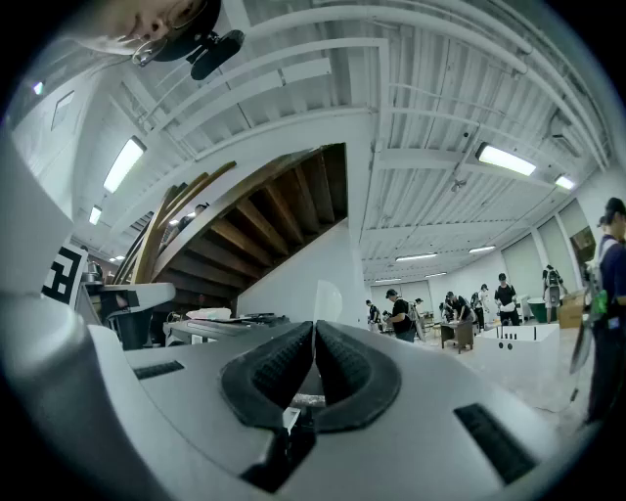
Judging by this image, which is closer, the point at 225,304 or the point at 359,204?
the point at 359,204

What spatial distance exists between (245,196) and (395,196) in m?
1.954

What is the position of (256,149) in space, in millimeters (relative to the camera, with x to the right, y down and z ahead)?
(-488, -833, 1036)

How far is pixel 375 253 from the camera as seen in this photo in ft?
12.129

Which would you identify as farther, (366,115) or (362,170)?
(362,170)

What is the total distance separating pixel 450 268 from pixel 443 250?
1.078 metres

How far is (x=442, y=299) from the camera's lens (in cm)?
400.2

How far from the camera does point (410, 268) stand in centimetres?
425.5

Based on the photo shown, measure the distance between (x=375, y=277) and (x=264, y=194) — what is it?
4.072m

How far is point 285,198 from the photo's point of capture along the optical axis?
4.794 ft

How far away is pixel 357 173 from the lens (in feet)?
4.332

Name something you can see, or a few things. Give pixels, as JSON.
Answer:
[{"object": "white spoon", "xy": [327, 297]}]

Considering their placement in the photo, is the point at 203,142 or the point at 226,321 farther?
the point at 203,142

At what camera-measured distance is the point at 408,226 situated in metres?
2.659

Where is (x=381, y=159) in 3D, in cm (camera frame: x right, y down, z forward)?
(64.6, -87.8, 124.1)

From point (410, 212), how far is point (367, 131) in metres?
1.867

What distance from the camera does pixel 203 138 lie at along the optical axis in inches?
40.88

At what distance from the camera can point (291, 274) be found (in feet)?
6.878
